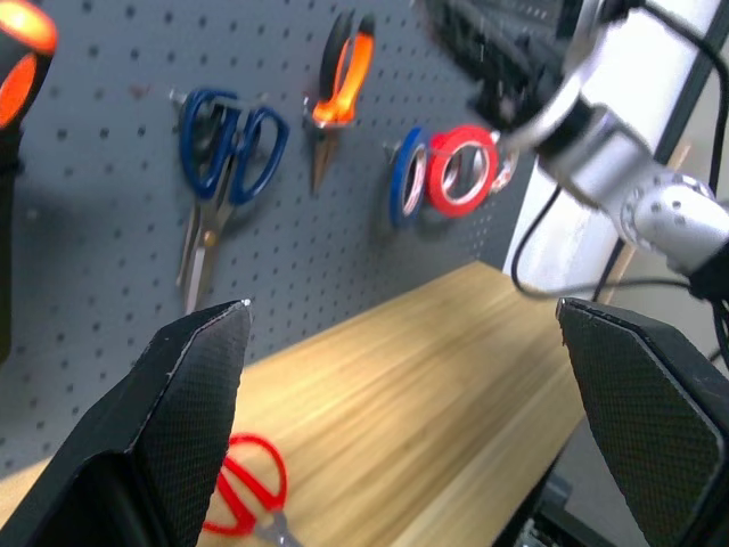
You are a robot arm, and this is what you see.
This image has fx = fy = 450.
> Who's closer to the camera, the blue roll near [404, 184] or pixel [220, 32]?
Pixel [220, 32].
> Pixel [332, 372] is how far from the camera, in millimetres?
495 millimetres.
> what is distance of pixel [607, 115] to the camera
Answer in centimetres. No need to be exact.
30 centimetres.
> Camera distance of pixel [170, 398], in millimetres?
66 millimetres.
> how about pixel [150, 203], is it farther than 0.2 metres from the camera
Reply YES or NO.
YES.
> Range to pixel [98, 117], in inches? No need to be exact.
11 inches.
